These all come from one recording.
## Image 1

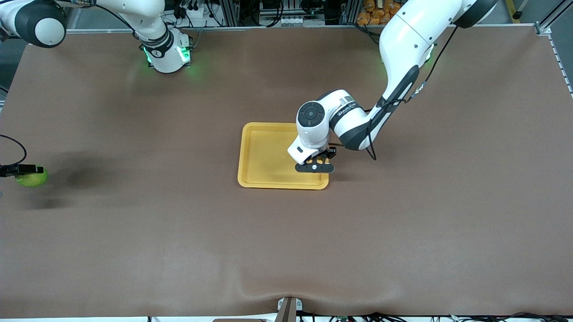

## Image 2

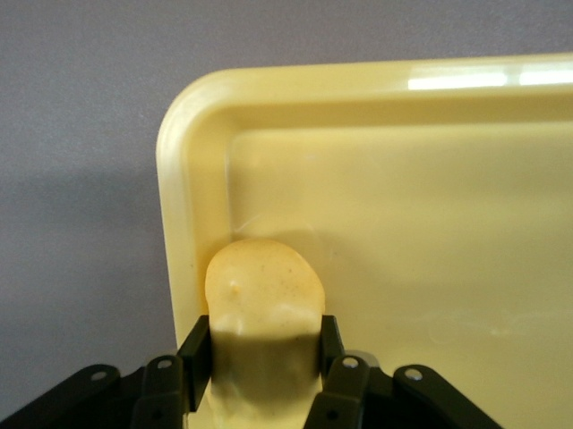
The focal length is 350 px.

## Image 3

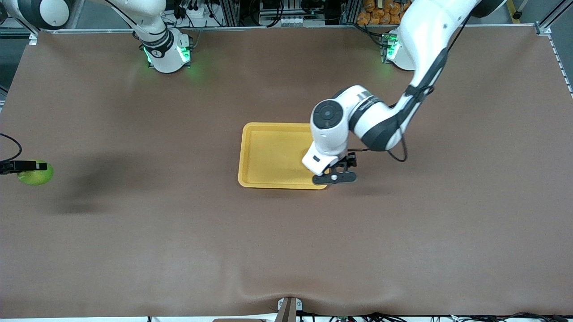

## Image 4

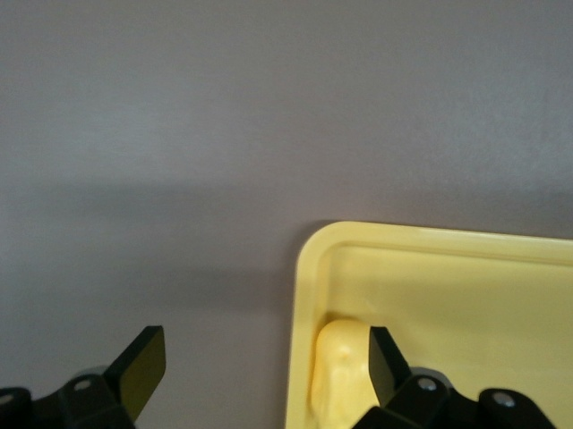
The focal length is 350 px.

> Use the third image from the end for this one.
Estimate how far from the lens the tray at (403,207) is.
The picture puts the tray at (403,207) at a depth of 18.3 centimeters.
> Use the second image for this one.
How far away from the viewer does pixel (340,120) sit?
The camera sees pixel (340,120) at a depth of 17.3 centimeters.
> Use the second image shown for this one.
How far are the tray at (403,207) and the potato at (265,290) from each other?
In the real scene, the tray at (403,207) and the potato at (265,290) are separated by 8.9 centimeters, point to point.
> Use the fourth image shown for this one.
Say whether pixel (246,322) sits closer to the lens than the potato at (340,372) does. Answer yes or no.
No
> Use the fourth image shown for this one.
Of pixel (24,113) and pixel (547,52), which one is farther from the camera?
Of pixel (547,52) and pixel (24,113), the camera is farther from pixel (24,113).
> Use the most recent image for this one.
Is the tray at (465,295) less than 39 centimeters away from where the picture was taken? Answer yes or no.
Yes
